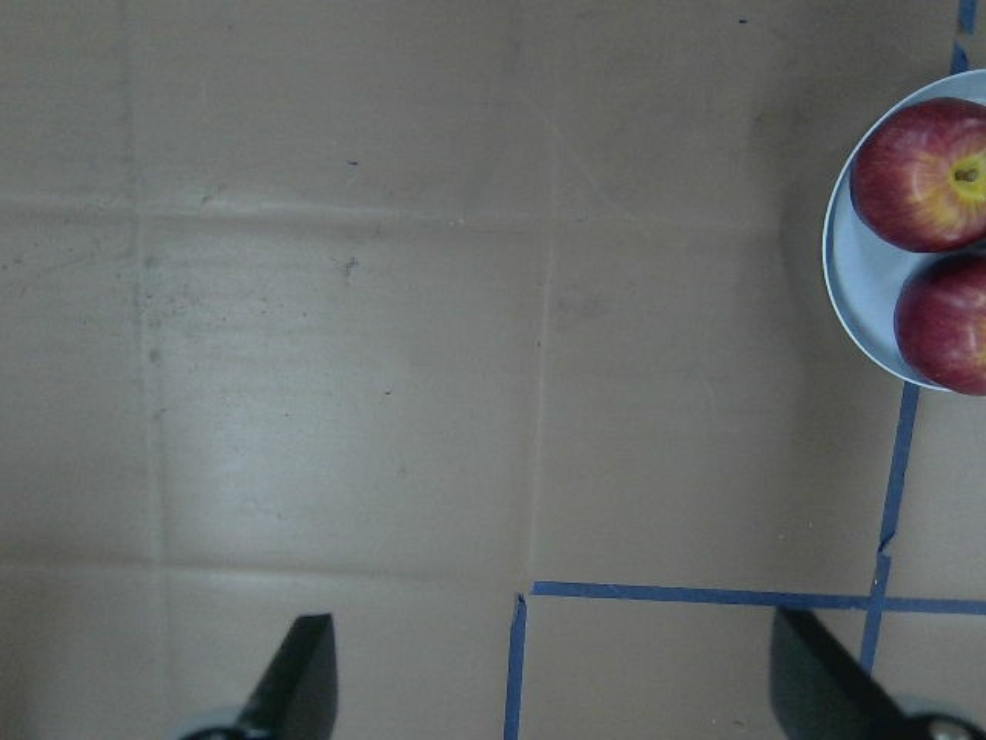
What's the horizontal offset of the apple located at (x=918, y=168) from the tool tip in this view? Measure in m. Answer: Should be 0.196 m to the right.
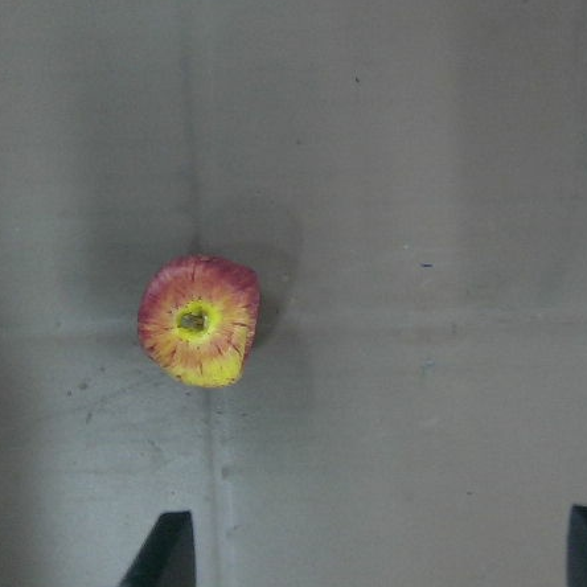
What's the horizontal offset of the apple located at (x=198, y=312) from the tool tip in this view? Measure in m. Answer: Should be 0.080 m to the left.
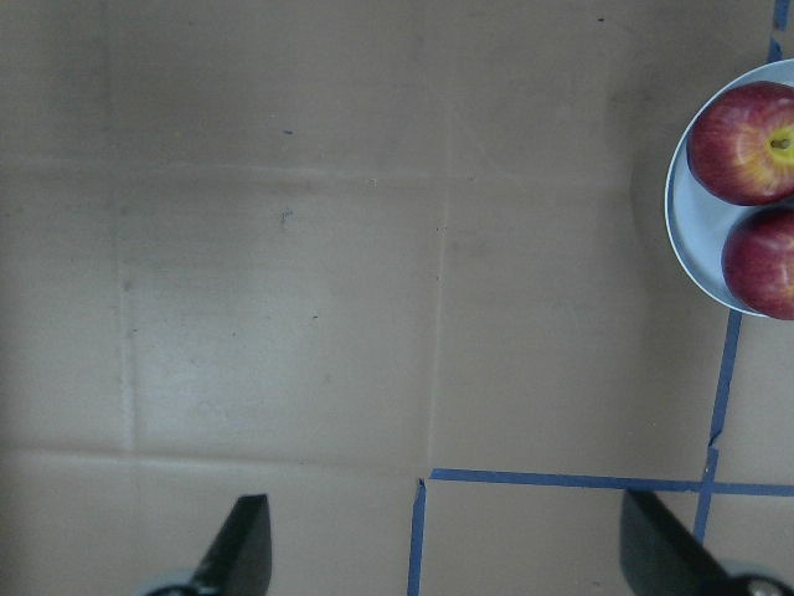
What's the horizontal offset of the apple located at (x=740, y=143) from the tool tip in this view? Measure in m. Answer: Should be 0.198 m to the right.
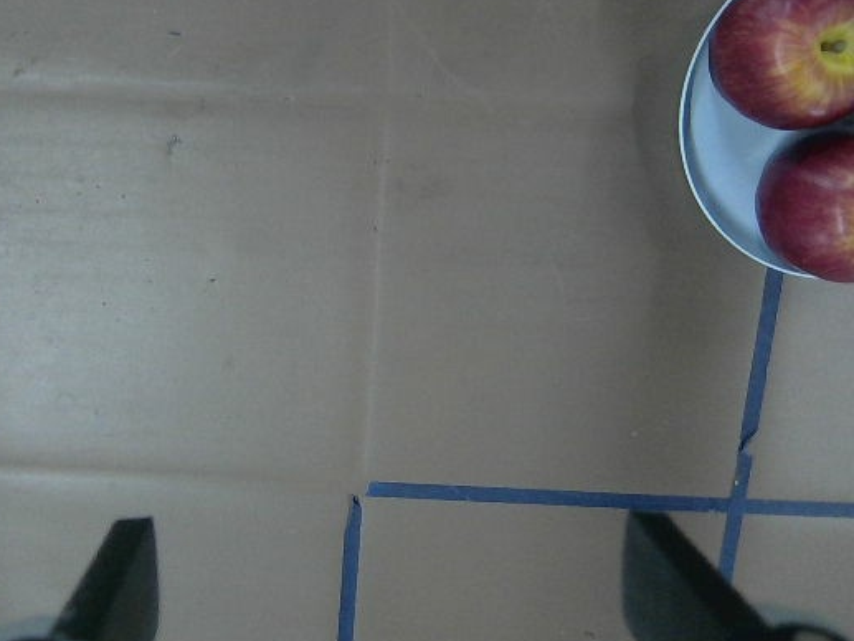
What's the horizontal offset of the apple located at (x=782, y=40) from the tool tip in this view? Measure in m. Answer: Should be 0.196 m to the right.
